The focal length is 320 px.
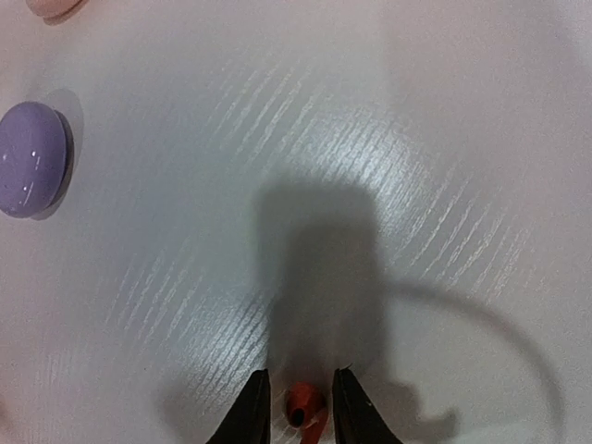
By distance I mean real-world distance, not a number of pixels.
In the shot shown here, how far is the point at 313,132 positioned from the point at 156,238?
63 mm

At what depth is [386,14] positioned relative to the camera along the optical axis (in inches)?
3.48

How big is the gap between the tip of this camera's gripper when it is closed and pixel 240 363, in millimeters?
22

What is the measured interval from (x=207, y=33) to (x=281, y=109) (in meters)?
0.042

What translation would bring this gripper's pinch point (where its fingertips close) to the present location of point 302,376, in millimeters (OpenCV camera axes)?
(1, -1, 3)

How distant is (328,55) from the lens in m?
0.091

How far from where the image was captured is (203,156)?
9.8 centimetres

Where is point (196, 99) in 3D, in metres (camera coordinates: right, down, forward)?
(-0.034, -0.041, 0.097)

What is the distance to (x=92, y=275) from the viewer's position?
0.106m

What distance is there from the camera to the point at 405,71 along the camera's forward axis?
0.089m

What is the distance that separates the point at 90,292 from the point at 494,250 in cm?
14.9

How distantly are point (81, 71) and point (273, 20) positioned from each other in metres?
0.086

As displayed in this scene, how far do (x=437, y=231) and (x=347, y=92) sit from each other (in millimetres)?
51

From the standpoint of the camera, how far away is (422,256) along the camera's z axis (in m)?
0.091

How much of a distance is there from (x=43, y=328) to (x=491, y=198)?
0.196 m

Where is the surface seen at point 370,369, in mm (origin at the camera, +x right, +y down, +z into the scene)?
(24, 49, 94)

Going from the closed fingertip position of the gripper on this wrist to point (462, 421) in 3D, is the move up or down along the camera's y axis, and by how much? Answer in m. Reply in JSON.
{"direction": "down", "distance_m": 0.022}

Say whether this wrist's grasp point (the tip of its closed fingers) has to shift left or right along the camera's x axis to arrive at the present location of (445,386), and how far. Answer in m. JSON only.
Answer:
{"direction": "right", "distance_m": 0.050}

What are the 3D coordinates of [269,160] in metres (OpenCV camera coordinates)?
(-0.008, -0.018, 0.095)

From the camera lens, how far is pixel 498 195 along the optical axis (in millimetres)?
87

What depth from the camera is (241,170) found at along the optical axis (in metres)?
0.096

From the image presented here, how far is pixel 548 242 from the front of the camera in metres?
0.084
